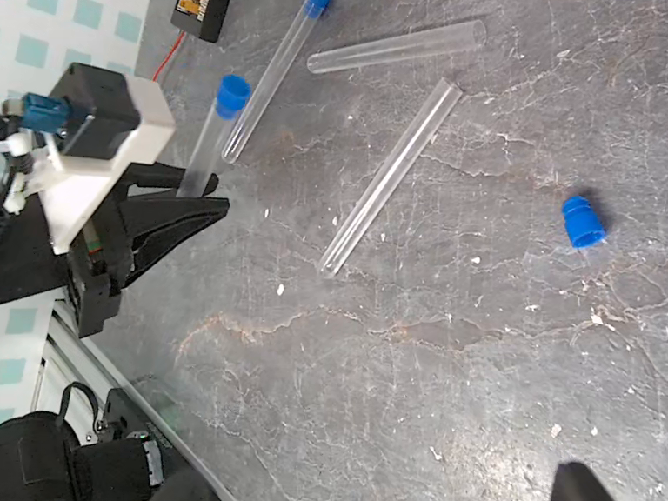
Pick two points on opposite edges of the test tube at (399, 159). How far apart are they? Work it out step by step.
Physical size ≈ 15.1 cm
Edge pixels: (322, 271), (453, 84)
Apparent size = √((453 − 322)² + (271 − 84)²) = 228 px
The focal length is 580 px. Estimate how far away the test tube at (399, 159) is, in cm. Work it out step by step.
Distance from the camera = focal length × physical size / apparent size = 580 × 15.1 / 228 = 38.4 cm
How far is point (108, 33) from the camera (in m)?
0.729
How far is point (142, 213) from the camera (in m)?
0.340
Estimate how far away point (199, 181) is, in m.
0.383
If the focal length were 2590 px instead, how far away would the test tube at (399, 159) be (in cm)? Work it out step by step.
Distance from the camera = focal length × physical size / apparent size = 2590 × 15.1 / 228 = 171.5 cm
